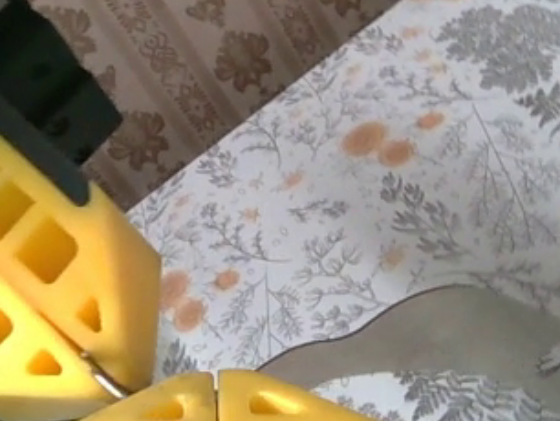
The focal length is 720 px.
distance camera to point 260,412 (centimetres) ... 8.3
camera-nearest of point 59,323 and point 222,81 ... point 59,323
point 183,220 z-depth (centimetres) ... 64.1
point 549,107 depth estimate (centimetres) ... 52.6
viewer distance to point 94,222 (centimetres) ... 13.9
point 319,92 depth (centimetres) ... 68.0
